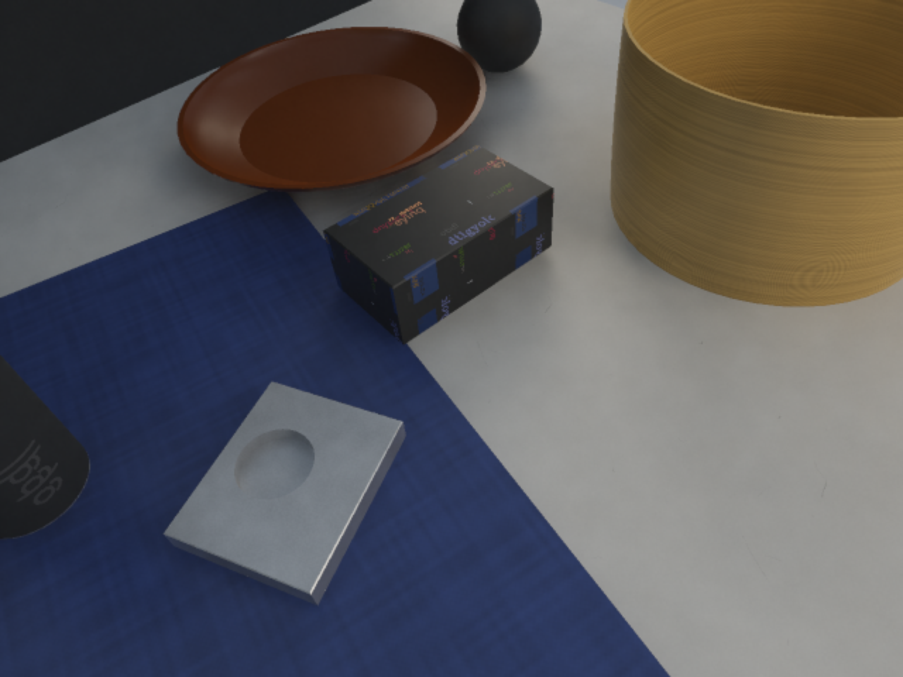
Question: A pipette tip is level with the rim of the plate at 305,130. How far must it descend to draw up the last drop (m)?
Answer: Approx. 0.022 m.

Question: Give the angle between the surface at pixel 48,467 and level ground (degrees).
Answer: Approx. 90°.

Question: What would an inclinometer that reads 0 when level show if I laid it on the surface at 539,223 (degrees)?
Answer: Approx. 90°.

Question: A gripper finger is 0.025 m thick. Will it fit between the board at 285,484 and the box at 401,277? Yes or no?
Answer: Yes.

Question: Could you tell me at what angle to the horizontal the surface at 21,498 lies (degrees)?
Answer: Approx. 90°.

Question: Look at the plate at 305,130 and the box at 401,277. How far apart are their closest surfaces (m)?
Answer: Approx. 0.033 m.

